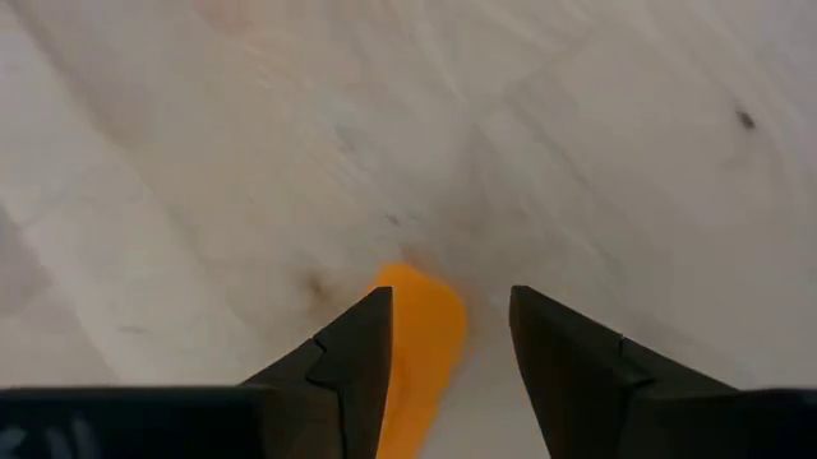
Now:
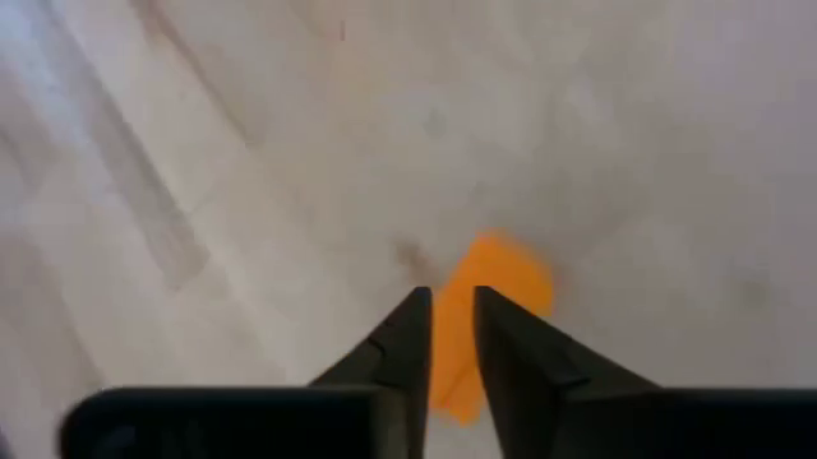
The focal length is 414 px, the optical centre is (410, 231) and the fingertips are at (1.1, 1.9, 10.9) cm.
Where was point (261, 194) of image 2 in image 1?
[129, 206]
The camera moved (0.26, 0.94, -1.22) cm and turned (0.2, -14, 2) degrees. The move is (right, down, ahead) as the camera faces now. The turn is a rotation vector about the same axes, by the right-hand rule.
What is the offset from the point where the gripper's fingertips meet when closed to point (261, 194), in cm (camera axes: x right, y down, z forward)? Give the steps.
In image 1: (129, 206)
Lens distortion: small
Corrected for the turn = (129, 206) rotated by (-0.2, 14, -2) degrees = (257, 217)
Disparity in y = 217 − 194 = 23 px
Pixels from centre = 217 − 231 = -14 px
Depth = (focal length × move down − pixels from centre × move ahead) ÷ disparity = (414 × 0.94 − (-14) × (-1.22)) ÷ 23 = (389.16 − 17.08) ÷ 23 = 372.08 ÷ 23 = 16.2 cm
Right of the camera = (x − centre x) × depth ÷ focal length = (261 − 410) × 16.2 ÷ 414 = -5.8 cm
Down from the camera = (y − centre y) × depth ÷ focal length = (194 − 231) × 16.2 ÷ 414 = -1.4 cm
From the fingertips = (right, down, depth) − fingertips = (-5.8, -1.4, 16.2) − (1.1, 1.9, 10.9) = (-6.9, -3.3, 5.3) cm
Would closing now pinch that exact spot? no
